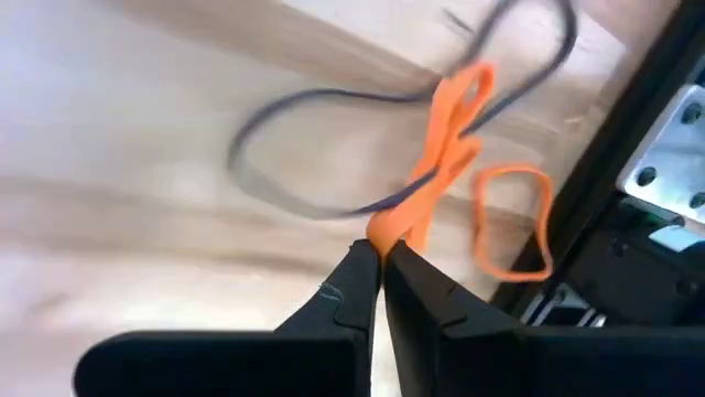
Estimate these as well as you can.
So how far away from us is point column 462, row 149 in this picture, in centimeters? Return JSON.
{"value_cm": 14.4}
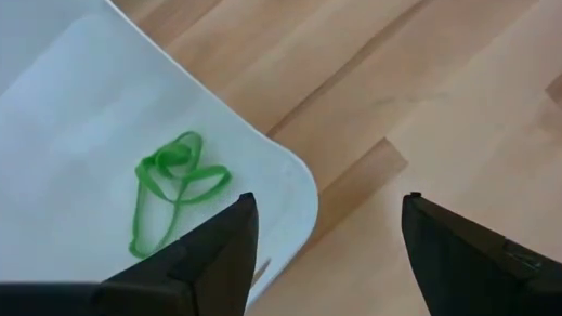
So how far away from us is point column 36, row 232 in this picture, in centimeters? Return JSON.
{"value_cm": 21.7}
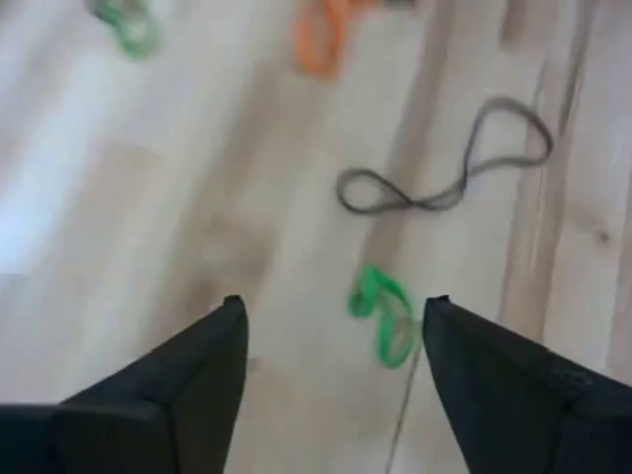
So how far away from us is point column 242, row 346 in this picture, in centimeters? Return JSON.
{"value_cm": 9.7}
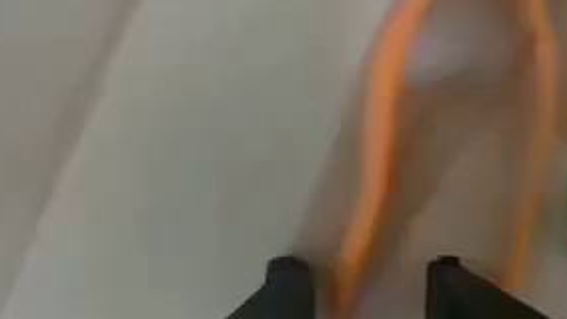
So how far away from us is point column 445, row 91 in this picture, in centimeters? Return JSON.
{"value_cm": 9.7}
